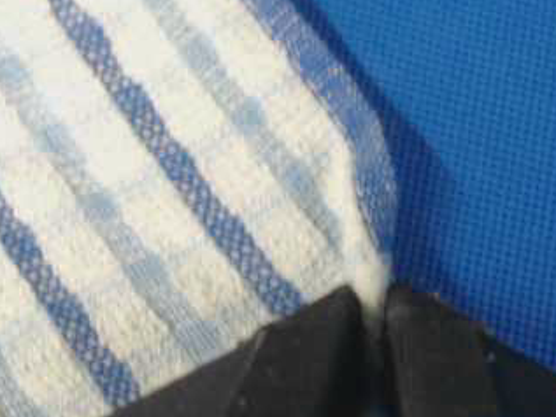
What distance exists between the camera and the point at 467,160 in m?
0.168

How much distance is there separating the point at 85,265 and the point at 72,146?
0.019 metres

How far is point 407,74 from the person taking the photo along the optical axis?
17.3 cm

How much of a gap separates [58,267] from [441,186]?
0.188 feet

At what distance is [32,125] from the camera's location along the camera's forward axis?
0.176m

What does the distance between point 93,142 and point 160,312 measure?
2.8cm

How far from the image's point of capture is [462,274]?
16.3cm

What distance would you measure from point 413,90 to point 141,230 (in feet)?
0.150

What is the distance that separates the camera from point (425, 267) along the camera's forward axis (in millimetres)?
169

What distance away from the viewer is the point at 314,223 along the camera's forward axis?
6.67 inches

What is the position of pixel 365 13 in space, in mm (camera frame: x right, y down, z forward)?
(14, -30, 178)

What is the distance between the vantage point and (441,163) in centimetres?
16.8

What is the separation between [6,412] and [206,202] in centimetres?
4.2

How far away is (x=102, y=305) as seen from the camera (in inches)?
6.61

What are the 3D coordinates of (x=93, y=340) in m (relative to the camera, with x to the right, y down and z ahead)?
(-0.027, 0.019, 0.167)

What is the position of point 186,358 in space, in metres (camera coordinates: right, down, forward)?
(-0.013, 0.022, 0.165)

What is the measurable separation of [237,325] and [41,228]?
0.106 ft

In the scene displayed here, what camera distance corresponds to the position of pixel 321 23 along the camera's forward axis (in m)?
0.177
